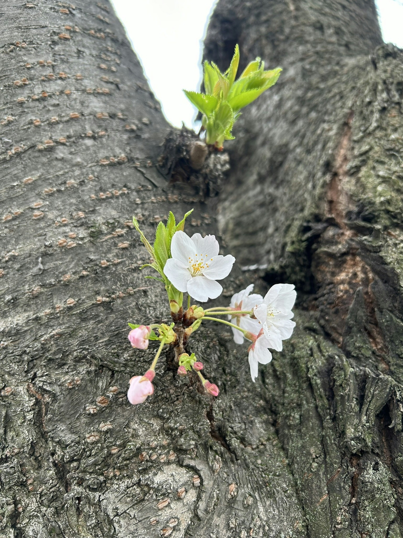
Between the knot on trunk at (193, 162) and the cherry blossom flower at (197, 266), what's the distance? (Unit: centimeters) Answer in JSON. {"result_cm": 10.1}
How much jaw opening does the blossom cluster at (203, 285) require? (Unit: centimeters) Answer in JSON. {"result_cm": 8.3}
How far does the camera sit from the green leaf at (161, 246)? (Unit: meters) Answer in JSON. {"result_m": 0.221}
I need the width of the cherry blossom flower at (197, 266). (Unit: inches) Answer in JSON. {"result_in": 1.4}
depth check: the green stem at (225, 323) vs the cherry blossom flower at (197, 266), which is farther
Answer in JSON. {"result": "green stem"}
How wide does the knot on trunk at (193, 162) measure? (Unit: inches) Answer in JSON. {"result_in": 1.8}
